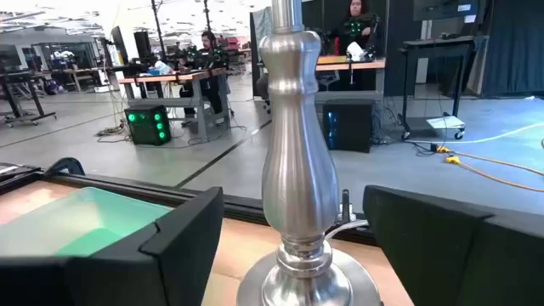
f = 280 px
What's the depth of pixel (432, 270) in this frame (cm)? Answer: That's 7.0 cm.
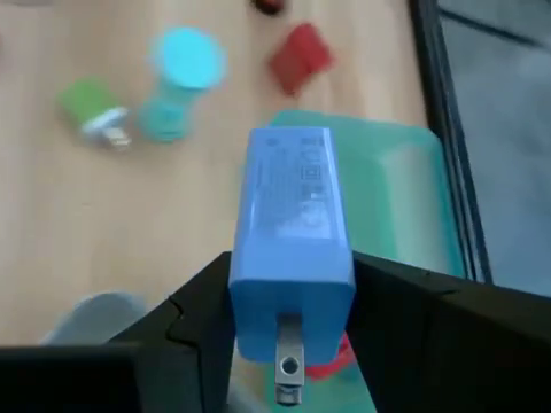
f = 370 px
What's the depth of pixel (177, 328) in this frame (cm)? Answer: That's 6.1 cm.
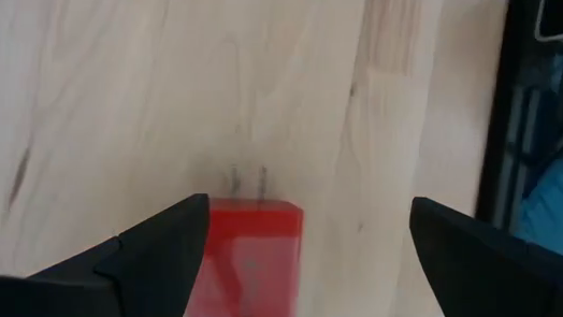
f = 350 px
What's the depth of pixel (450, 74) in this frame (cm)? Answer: That's 19.6 cm.
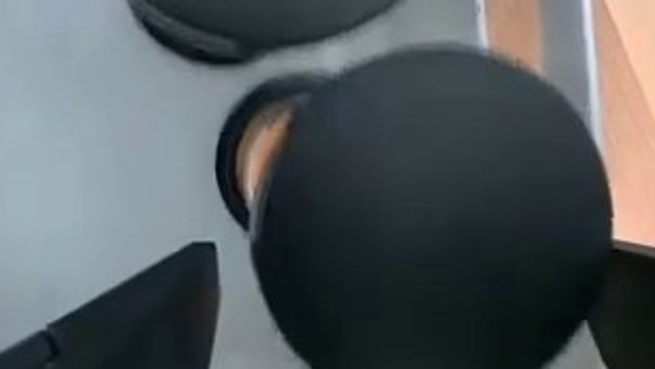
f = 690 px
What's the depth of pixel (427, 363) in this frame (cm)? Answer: That's 8.4 cm.
